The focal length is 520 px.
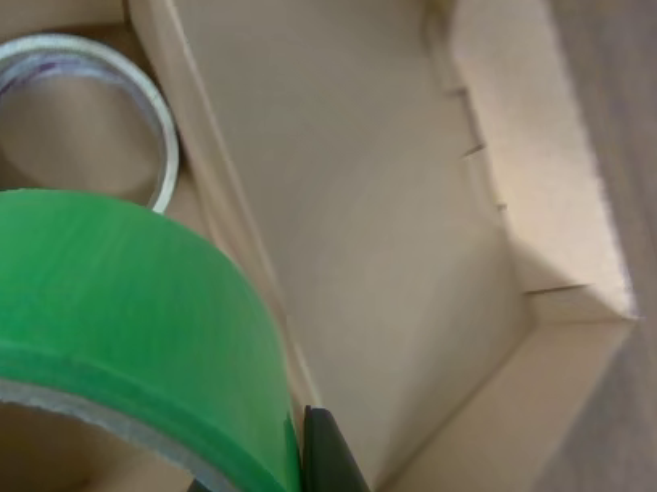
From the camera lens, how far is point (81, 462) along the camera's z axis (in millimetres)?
215

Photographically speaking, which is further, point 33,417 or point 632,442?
point 632,442

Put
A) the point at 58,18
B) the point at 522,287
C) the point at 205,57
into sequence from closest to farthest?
the point at 205,57, the point at 58,18, the point at 522,287

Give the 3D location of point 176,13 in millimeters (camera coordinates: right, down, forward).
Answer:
(-41, -62, 136)

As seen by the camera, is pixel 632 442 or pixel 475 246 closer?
pixel 475 246

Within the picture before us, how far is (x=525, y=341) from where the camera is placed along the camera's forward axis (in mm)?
229

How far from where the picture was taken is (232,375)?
0.238 feet

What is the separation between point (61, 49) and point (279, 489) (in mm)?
204

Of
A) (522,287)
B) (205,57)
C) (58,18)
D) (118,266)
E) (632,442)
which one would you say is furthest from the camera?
(632,442)

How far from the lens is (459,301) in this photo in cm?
20.1

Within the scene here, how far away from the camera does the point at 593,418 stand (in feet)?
0.982

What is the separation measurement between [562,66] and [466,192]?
0.057 m

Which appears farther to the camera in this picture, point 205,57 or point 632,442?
point 632,442

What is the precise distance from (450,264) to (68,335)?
162 millimetres

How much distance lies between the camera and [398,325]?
0.175 m

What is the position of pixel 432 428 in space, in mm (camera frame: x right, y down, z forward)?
(34, 61, 178)

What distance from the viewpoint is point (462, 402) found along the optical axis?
0.628ft

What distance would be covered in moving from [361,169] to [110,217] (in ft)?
0.344

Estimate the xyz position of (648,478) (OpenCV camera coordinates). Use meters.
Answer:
(0.179, 0.131, 0.310)

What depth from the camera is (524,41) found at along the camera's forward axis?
0.207m

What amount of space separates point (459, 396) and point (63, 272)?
15.7 cm

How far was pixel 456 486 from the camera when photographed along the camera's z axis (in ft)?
0.571

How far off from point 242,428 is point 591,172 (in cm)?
18.9
